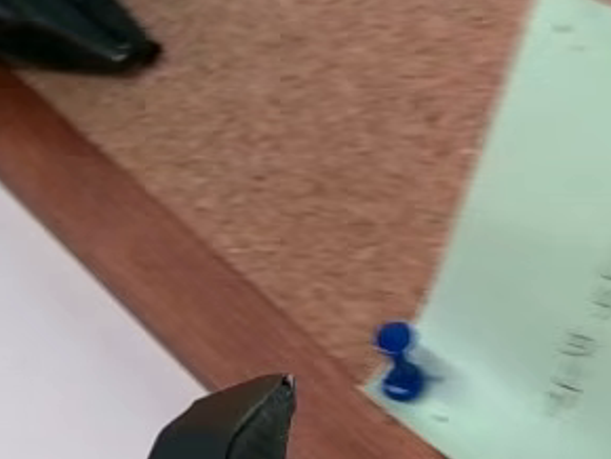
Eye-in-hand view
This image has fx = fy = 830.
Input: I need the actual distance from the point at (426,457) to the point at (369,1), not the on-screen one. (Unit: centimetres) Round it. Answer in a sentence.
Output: I'd say 11 cm.
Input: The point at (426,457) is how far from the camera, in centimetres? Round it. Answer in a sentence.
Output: The camera is 13 cm from the point at (426,457).
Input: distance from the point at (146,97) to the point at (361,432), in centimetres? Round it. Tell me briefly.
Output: Approximately 9 cm.
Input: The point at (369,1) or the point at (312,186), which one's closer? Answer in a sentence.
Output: That would be the point at (312,186).
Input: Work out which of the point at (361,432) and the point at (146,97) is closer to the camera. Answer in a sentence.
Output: The point at (361,432) is nearer.
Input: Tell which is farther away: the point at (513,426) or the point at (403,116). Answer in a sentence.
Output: The point at (403,116) sits farther back.
